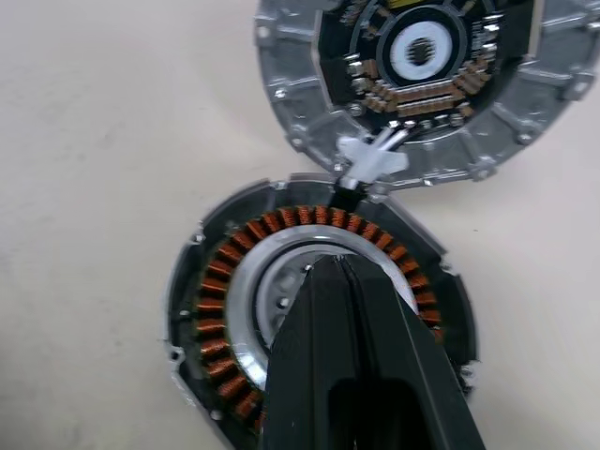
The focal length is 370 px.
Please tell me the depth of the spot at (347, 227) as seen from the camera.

approx. 5.2 inches

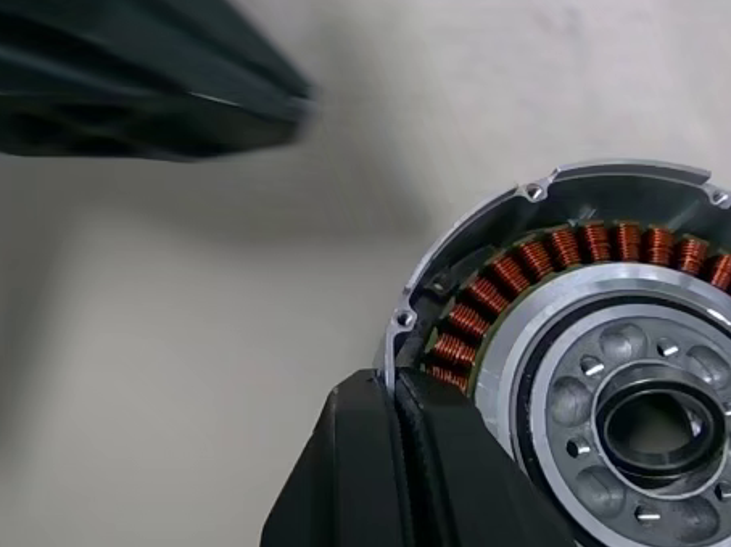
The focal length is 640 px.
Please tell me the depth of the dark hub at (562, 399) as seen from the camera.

approx. 4.2 inches

